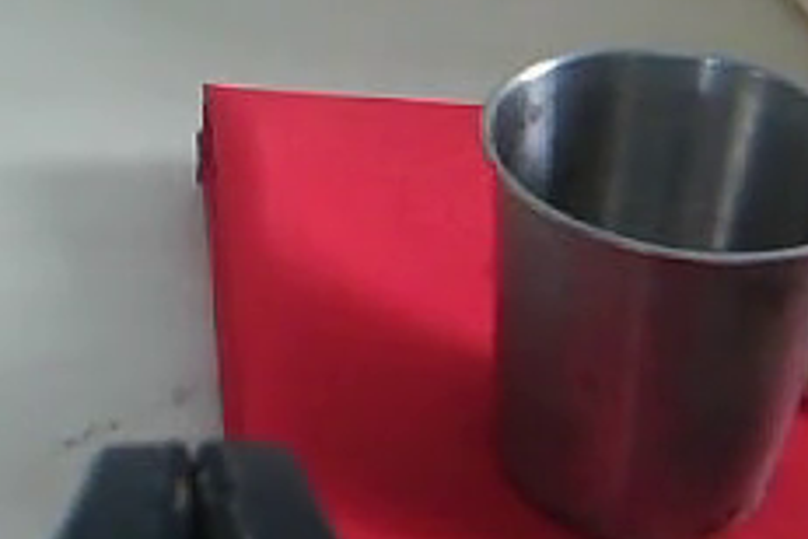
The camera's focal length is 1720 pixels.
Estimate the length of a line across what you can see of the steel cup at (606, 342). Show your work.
Real size ≈ 9.7 cm
Edges: (536, 502), (731, 60)
Apparent size = sqrt((731 - 536)^2 + (502 - 60)^2) = 483 px
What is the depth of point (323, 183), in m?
0.434
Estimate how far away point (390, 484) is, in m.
0.351
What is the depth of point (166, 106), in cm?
48.5
